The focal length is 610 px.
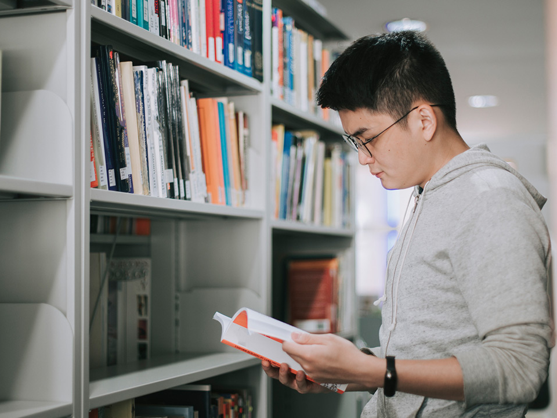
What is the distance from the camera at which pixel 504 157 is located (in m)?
7.01

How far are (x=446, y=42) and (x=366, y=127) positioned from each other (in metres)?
3.59

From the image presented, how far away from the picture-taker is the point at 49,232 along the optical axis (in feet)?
3.74

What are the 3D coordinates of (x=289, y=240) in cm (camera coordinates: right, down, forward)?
(5, 14, 272)

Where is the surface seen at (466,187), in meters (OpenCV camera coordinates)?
(0.34, -0.04, 1.10)

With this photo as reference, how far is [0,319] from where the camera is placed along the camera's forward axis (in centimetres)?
112

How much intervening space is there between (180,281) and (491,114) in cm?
555

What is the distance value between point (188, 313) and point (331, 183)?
960 millimetres

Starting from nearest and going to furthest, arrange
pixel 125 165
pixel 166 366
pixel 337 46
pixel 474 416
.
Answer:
pixel 474 416 → pixel 125 165 → pixel 166 366 → pixel 337 46

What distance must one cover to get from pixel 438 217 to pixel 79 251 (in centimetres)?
68

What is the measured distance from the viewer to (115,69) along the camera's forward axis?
52.7 inches

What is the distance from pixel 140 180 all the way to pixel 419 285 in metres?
0.67

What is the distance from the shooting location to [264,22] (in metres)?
2.00

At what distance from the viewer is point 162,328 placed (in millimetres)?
1917

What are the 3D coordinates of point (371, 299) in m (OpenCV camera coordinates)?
(1.38, 1.35, 9.02)

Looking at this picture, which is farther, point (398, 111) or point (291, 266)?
point (291, 266)

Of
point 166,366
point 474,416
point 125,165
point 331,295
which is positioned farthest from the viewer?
point 331,295

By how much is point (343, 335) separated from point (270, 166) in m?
0.96

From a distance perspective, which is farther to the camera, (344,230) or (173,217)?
(344,230)

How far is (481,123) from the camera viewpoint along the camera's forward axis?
23.4ft

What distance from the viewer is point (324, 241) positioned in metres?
2.72

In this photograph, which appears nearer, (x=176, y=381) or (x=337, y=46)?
(x=176, y=381)

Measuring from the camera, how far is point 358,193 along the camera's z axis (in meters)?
9.10
